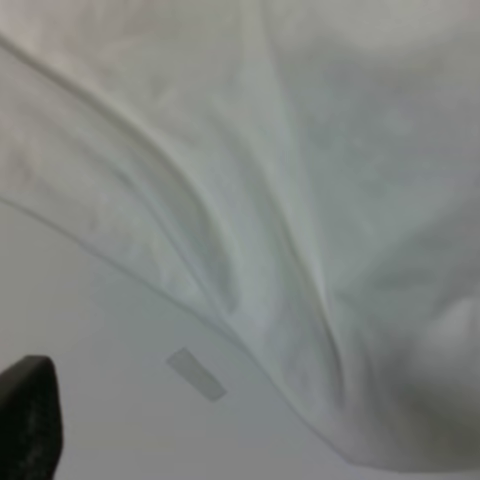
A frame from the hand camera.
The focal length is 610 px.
- How far is it from the fingertips to the white cloth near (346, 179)? Use inches.
- 5.0in
